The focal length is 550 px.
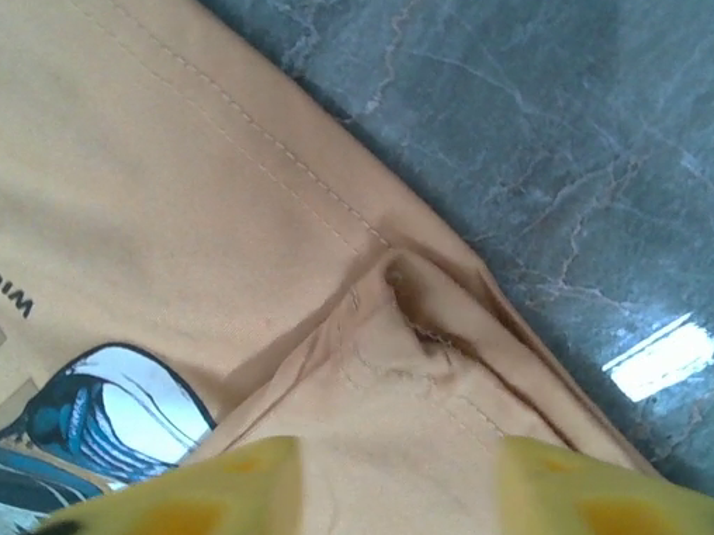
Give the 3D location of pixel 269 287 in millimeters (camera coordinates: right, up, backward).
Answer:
(-19, -4, -123)

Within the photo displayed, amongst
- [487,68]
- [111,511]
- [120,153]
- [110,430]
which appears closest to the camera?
[111,511]

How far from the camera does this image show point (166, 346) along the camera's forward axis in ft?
0.448

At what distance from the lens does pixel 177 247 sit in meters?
0.125

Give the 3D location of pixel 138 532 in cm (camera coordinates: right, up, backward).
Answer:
(-2.6, -3.2, -6.8)

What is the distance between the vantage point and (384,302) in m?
0.107

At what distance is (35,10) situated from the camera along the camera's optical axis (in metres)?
0.115

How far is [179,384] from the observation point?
0.139 m

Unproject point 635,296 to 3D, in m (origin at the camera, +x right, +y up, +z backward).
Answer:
(0.055, -0.006, -0.104)

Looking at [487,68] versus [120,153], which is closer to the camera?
[487,68]

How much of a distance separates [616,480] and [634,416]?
0.050 metres

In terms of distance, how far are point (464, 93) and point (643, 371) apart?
0.222ft

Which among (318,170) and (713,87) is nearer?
(713,87)

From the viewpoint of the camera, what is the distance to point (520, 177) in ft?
0.332

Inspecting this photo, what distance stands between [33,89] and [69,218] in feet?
0.093

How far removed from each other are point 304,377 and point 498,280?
0.155ft

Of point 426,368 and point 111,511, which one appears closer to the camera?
point 111,511

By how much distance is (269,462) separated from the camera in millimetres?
80

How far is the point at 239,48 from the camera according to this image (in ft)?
0.347

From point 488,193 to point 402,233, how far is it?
0.061 ft

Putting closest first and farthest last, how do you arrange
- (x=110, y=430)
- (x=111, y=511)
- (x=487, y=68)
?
(x=111, y=511)
(x=487, y=68)
(x=110, y=430)

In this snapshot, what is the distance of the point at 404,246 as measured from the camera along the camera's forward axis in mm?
110

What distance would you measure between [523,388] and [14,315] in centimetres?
12.7
